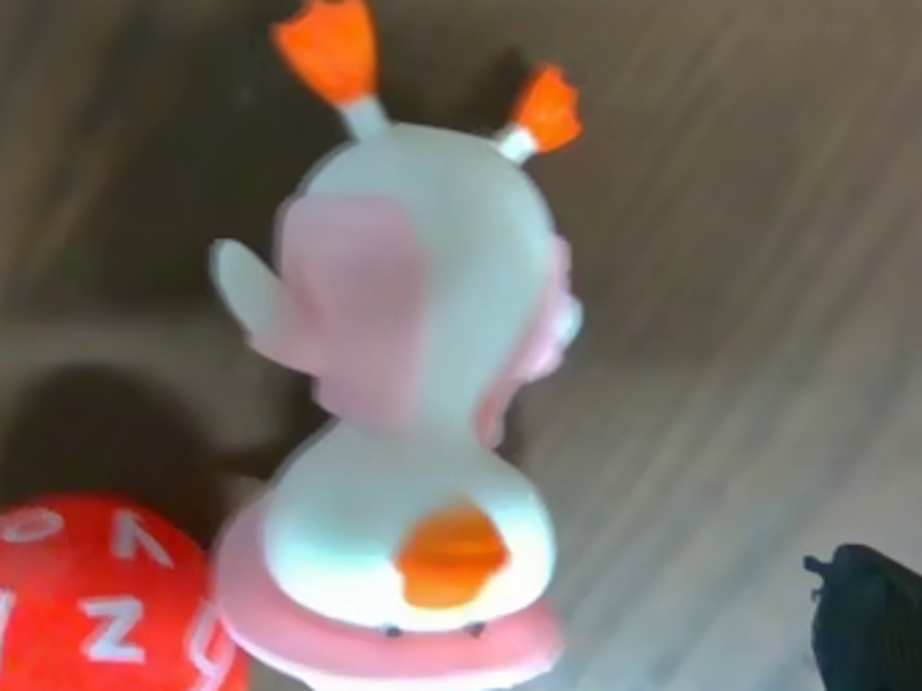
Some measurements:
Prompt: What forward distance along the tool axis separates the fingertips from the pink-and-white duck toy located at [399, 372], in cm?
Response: In the gripper's forward direction, the gap from the tips to the pink-and-white duck toy located at [399, 372] measures 6 centimetres.

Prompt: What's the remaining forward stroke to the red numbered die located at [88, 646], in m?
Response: In the pointing direction, the distance still to close between the jaws and the red numbered die located at [88, 646] is 0.03 metres.

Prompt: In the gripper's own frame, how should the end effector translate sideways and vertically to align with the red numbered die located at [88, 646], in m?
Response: Aligning the claw with the red numbered die located at [88, 646] in the tool frame takes 0.05 metres left and 0.04 metres down.

